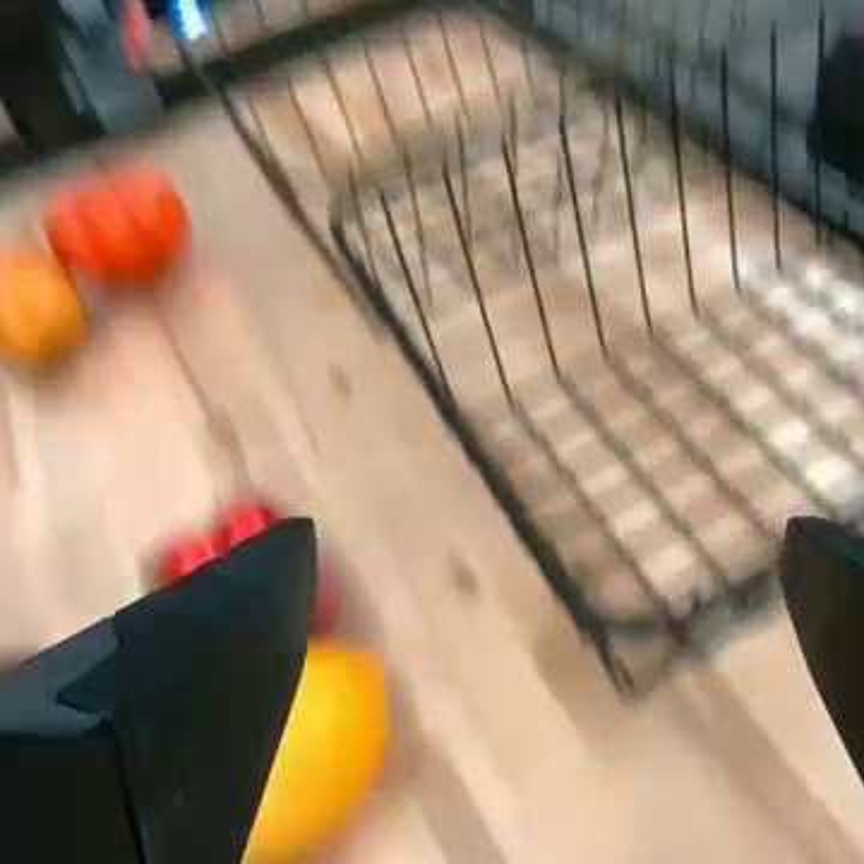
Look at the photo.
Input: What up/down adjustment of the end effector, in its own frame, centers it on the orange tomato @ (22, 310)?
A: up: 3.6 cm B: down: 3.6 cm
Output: B: down: 3.6 cm
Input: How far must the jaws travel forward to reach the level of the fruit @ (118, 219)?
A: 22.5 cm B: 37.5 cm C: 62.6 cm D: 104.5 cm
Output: B: 37.5 cm
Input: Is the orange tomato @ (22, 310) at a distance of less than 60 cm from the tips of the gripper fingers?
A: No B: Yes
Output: B: Yes
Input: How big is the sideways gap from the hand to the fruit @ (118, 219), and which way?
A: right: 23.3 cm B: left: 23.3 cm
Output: B: left: 23.3 cm
